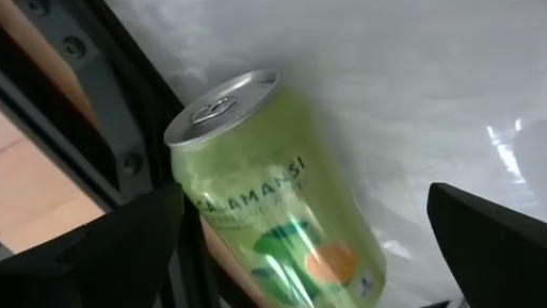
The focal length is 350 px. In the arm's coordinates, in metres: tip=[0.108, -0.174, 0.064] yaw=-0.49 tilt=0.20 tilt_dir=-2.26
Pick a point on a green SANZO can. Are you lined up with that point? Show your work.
Green SANZO can: pixel (257, 172)
Spot straight below the gripper: (299, 141)
Error right in the picture ≈ -0.017 m
Error up in the picture ≈ -0.007 m
Picture right, in the arm's axes = (cos(yaw), sin(yaw)) = (cos(-0.49), sin(-0.49)) = (0.882, -0.471)
Picture up, in the arm's axes = (-sin(yaw), cos(yaw)) = (0.471, 0.882)
Move = error right · picture right + error up · picture up = -0.017 · (0.882, -0.471) + (-0.007) · (0.471, 0.882) = (-0.018, 0.002) m
New position = tip + move = (0.108, -0.174) + (-0.018, 0.002) = (0.090, -0.172) m
Distance to move = √((-0.018)² + 0.002²) = 0.018 m
Lined up (within 0.02 m)? 0.018 < 0.02, so yes
